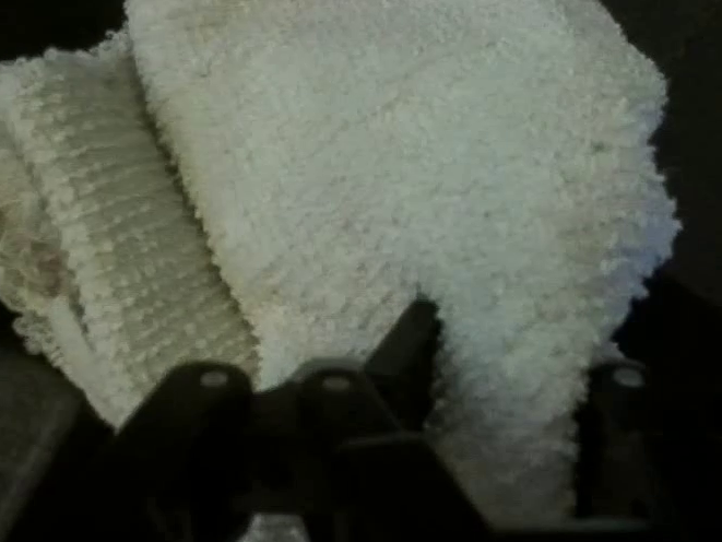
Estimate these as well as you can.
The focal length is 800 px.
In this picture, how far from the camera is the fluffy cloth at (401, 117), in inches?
6 in.
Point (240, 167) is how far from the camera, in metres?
0.16 m.
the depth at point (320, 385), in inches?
5 in.
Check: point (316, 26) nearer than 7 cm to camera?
No.
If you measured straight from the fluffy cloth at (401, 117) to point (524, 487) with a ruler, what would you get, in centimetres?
7 cm.
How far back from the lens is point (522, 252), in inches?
6 in.
